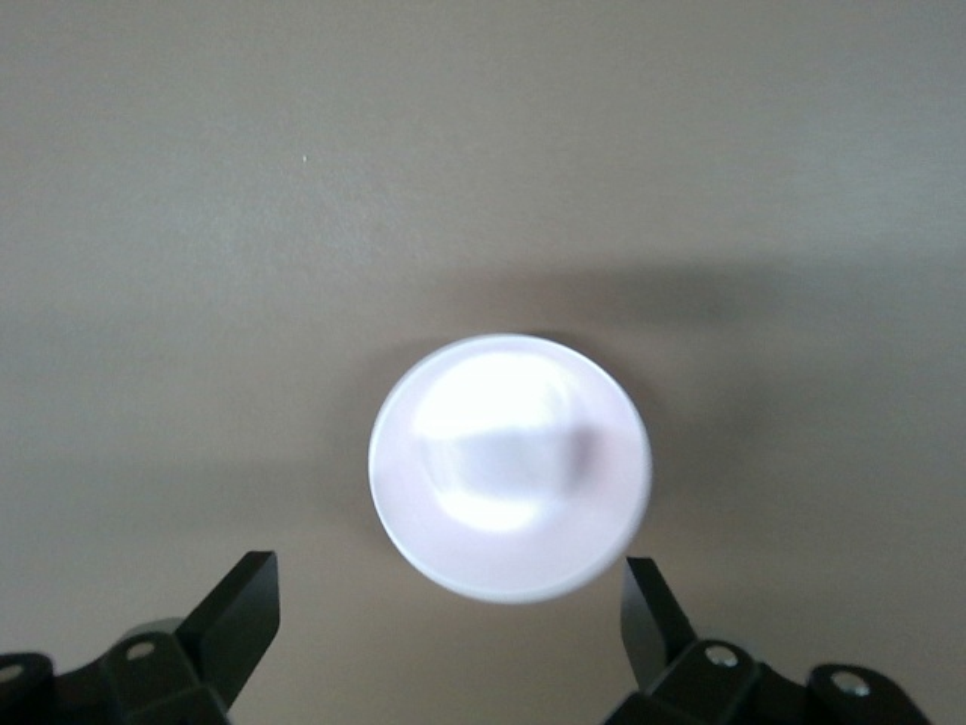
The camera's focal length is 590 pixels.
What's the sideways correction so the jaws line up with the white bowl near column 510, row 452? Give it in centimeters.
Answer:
Right by 2 cm
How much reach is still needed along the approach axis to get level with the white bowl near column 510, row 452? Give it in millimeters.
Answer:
124 mm
